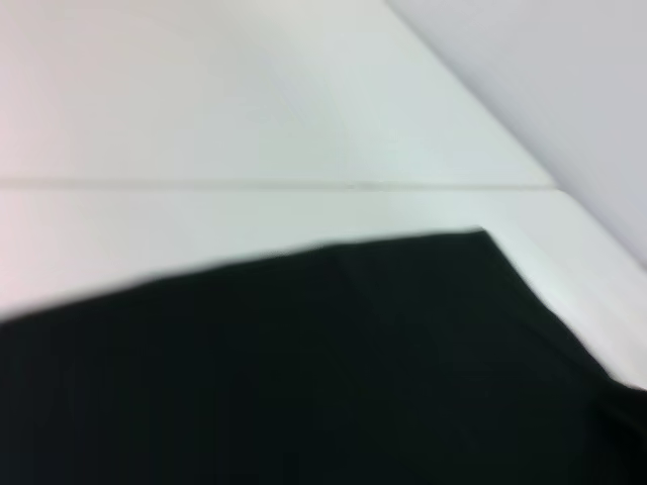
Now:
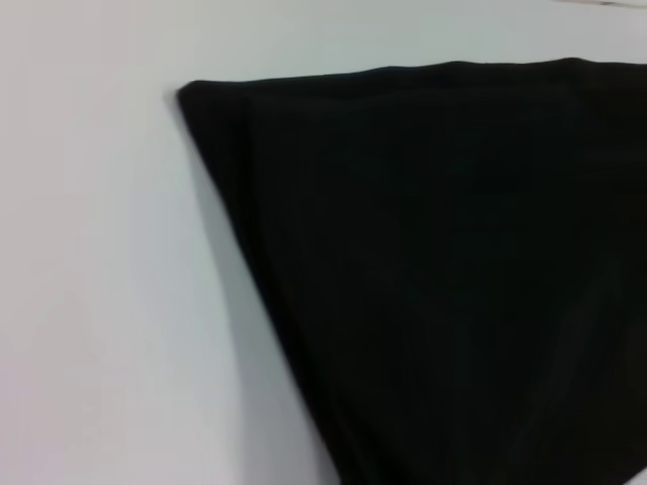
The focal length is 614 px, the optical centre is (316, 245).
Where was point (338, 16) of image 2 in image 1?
[143, 233]
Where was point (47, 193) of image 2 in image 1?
out of view
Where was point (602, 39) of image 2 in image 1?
[390, 229]
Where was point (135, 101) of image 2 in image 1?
out of view
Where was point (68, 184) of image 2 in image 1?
out of view
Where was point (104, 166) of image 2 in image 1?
out of view
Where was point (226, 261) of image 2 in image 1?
out of view
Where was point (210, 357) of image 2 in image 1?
out of view
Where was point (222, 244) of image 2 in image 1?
out of view
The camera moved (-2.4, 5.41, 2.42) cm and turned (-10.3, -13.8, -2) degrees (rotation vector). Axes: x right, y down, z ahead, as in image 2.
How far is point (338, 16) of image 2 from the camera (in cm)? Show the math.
In image 1: (143, 233)
Lens distortion: small
With the camera's turn undone = (143, 233) rotated by (10.3, 13.8, 2) degrees = (296, 120)
Disparity in y = 120 - 16 = 104 px
Pixels from centre = 120 - 245 = -125 px
Depth = (focal length * move down - pixels from centre * move ahead) / disparity = (614 * 5.41 - (-125) * 2.42) / 104 = (3321.74 - (-302.5)) / 104 = 3624.24 / 104 = 34.8 cm
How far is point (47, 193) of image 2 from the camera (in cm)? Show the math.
In image 1: out of view, so can't triangulate
Depth by eye ≈ 22.6 cm
